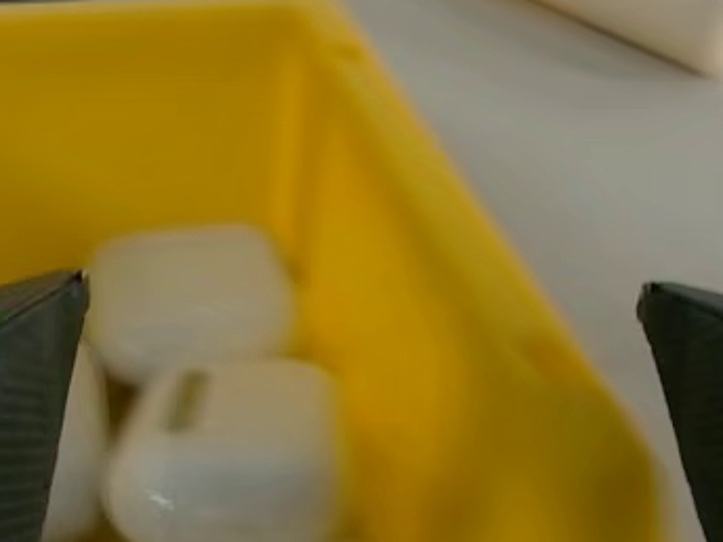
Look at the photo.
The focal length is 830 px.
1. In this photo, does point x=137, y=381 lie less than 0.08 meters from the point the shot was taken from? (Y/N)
N.
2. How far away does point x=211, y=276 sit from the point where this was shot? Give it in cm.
About 18.3 centimeters.
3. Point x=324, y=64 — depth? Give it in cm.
The camera is 17.1 centimeters from point x=324, y=64.
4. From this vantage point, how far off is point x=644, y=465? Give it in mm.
I'd say 102 millimeters.
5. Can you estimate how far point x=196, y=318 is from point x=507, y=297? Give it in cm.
The distance is about 7.7 centimeters.
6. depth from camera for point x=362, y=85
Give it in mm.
About 163 millimeters from the camera.
